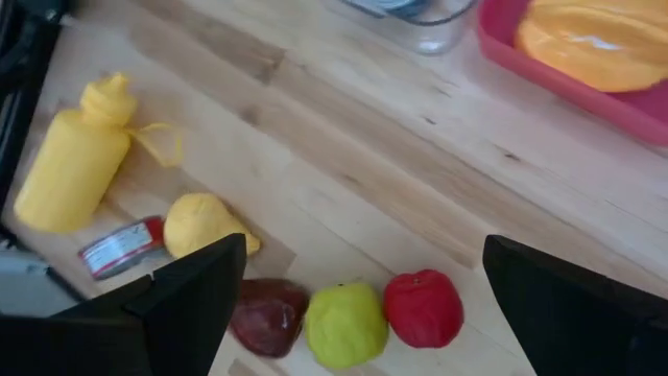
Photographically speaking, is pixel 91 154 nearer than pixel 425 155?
No

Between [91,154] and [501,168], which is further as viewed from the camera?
[91,154]

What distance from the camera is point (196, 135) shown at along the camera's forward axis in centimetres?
37.5

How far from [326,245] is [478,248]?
14.3 cm

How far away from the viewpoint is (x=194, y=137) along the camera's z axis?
1.232 feet

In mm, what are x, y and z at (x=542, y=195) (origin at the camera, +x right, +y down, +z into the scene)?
(176, 5, 284)

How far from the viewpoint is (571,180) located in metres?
0.277

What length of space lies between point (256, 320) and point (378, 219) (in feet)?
0.470

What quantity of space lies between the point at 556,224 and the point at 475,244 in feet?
0.220

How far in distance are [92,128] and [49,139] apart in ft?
0.148

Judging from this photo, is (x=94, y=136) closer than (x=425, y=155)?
No

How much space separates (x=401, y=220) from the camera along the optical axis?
0.320 meters

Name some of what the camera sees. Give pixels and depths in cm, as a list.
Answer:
- red apple (424, 307): 26.3 cm
- green apple (344, 323): 27.4 cm
- yellow fruit (200, 221): 31.4 cm

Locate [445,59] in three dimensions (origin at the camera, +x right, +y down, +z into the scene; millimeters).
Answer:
(97, -114, 296)

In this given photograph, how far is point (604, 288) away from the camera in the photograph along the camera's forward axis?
0.068m

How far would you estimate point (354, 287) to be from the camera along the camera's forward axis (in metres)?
0.298

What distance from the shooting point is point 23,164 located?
459 millimetres

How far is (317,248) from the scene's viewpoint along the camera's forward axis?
1.137 feet
